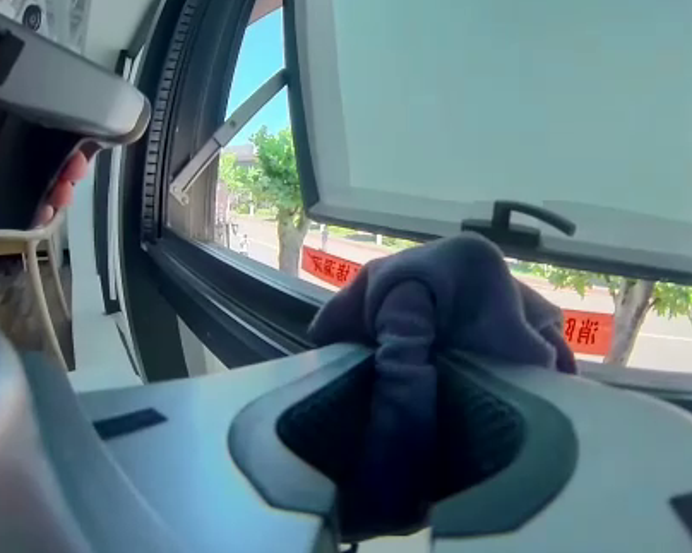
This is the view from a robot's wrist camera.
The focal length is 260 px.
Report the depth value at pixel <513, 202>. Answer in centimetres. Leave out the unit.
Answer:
28.9
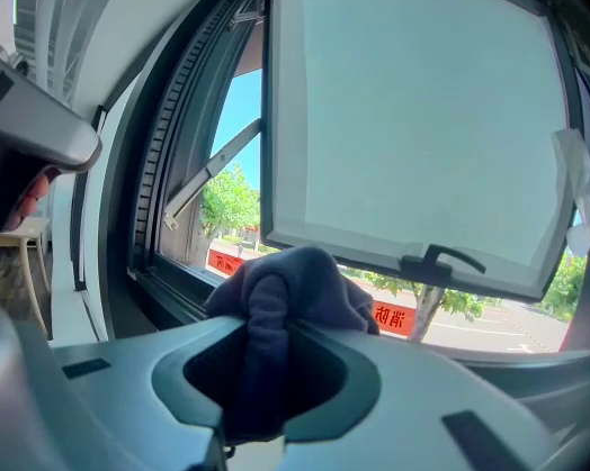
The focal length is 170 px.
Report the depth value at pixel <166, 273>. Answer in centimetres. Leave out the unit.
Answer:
17.0
